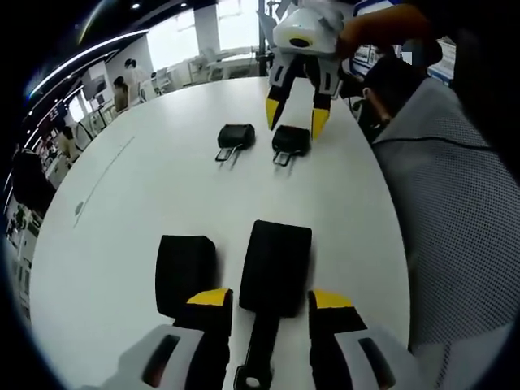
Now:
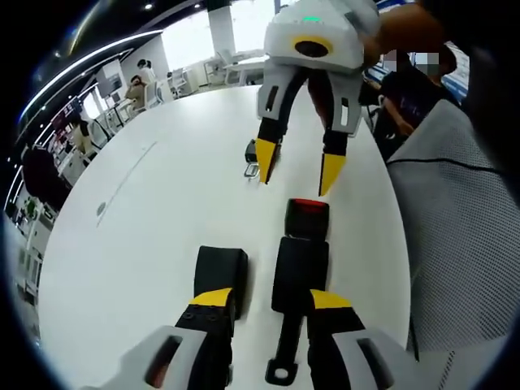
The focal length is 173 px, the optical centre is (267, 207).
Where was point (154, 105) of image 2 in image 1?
[137, 104]
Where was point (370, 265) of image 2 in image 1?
[360, 252]
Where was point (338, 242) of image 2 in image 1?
[319, 227]
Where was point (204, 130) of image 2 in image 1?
[180, 122]
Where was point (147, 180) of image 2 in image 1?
[122, 175]
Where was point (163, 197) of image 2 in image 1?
[135, 189]
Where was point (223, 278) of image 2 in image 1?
[186, 270]
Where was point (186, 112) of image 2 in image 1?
[167, 107]
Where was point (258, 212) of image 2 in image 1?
[230, 198]
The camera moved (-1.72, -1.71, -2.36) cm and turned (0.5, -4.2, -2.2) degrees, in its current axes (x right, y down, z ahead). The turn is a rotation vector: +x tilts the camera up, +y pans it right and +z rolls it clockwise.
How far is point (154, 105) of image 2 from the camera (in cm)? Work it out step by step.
Match in image 1: (137, 104)
Lens distortion: too large to triangulate
Depth ≈ 224.1 cm
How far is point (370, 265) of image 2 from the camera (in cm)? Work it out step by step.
Match in image 1: (360, 252)
Lens distortion: too large to triangulate
Depth ≈ 17.6 cm
